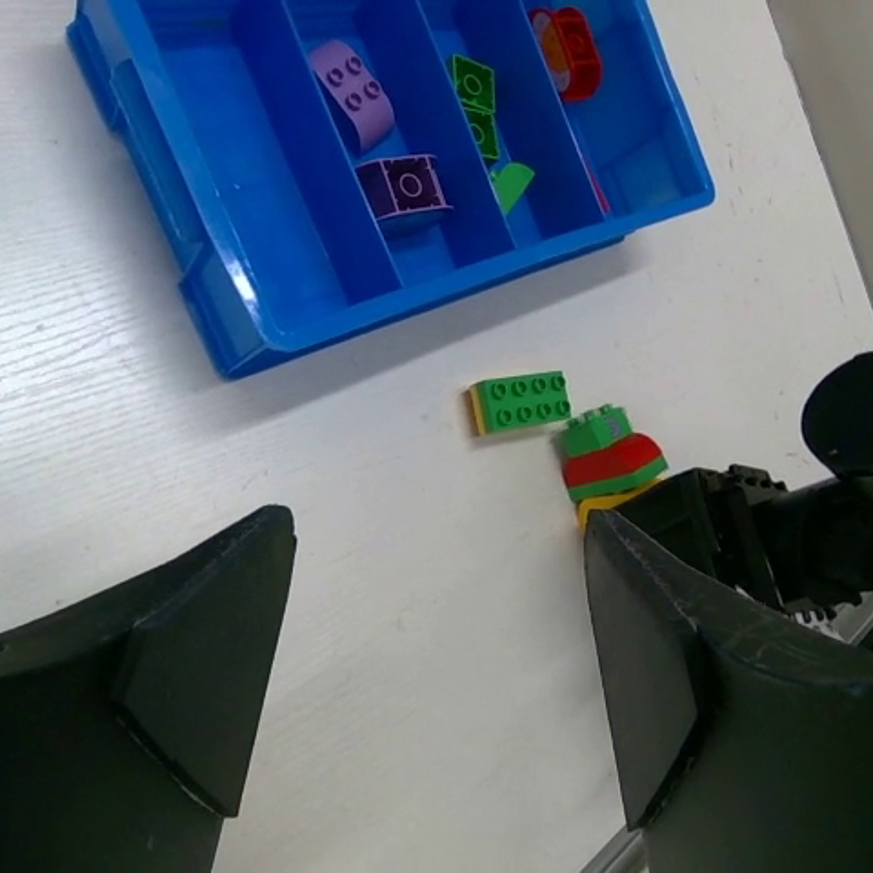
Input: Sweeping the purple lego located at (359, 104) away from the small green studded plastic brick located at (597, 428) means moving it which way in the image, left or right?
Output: Left
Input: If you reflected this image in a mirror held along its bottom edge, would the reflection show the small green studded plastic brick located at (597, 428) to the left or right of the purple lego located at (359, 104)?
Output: Right
